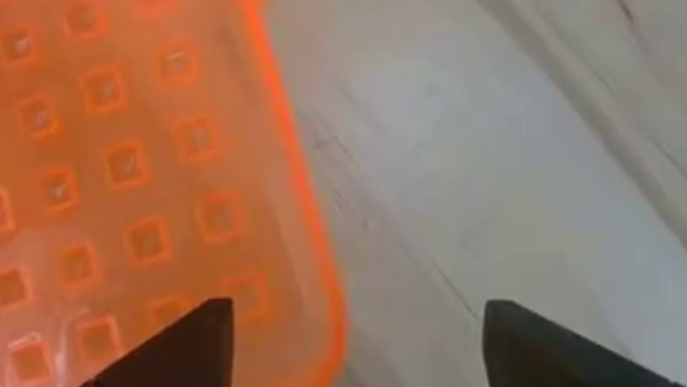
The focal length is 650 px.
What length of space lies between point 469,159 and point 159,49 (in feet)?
0.248

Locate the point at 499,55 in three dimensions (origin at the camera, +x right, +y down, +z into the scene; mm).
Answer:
(36, -32, 157)

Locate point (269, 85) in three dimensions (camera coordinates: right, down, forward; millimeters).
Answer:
(-17, -25, 149)

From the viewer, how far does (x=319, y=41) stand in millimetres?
158

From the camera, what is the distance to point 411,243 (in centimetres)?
15.2

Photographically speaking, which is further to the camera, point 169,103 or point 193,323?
point 169,103

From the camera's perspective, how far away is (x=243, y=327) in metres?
0.140

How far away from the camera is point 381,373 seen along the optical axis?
148 millimetres

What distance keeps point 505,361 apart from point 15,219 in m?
0.109

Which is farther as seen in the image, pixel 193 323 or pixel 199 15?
pixel 199 15

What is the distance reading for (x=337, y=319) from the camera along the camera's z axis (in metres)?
0.147

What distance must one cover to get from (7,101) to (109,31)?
29mm

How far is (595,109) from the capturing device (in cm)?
15.5

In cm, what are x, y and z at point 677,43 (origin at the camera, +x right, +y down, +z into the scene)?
(7.8, -3.5, 15.7)

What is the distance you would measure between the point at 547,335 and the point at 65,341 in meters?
0.101

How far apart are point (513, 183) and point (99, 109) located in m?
0.096

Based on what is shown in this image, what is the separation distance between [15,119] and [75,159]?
18 mm

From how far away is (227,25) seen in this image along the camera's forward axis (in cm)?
14.7

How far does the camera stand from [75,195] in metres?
0.141

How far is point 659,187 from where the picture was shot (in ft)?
0.503
